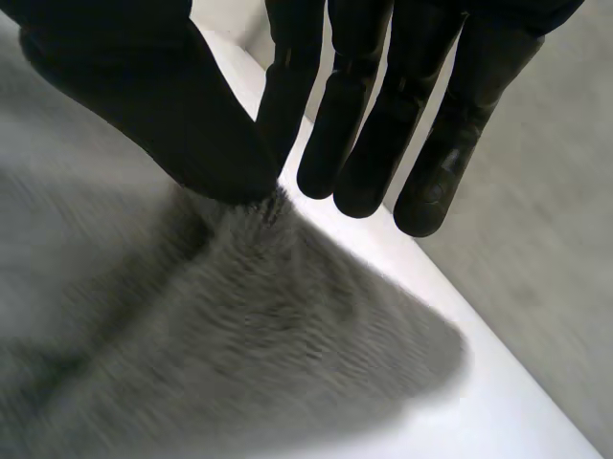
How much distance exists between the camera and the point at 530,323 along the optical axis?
540mm

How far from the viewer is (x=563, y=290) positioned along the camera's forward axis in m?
0.518

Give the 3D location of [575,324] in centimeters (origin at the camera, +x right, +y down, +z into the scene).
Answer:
(37.1, 13.4, 50.9)

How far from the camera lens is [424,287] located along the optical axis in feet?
1.667

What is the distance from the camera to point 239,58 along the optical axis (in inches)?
30.46

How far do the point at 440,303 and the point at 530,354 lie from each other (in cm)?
16.9

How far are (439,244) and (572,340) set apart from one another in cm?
22.1

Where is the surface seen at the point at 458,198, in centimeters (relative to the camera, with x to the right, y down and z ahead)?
(24.9, -4.5, 60.3)

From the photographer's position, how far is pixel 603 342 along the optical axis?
1.612 feet

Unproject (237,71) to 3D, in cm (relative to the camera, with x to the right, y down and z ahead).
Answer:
(-11.7, -27.6, 66.8)

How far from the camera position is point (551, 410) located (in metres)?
0.492

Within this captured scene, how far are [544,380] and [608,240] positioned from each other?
0.692 feet

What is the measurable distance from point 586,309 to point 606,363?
0.071 metres

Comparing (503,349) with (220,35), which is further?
(220,35)

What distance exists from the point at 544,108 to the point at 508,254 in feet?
0.714

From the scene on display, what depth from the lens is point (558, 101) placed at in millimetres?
528

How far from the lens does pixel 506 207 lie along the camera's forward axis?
0.563 meters

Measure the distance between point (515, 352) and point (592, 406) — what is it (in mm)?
105

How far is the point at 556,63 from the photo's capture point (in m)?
0.531

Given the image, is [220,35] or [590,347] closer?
[590,347]
